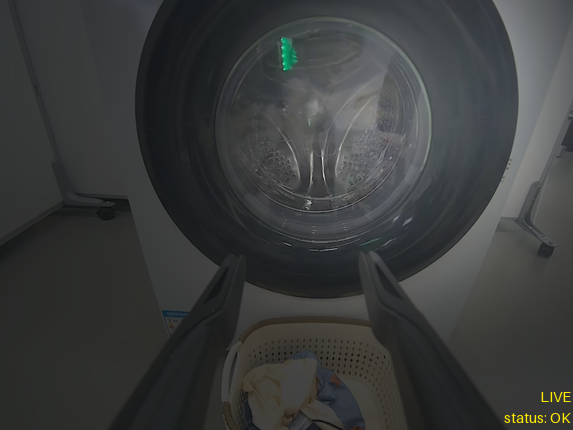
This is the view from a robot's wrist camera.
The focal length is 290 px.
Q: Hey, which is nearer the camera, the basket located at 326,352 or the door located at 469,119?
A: door
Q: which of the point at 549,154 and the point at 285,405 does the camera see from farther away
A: point at 549,154
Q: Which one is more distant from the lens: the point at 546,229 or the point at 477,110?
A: point at 546,229
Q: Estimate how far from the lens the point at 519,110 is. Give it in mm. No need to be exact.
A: 378
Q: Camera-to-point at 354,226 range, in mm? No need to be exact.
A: 477
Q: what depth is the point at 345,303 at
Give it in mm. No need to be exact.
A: 529
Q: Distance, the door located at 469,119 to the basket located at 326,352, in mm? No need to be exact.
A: 461
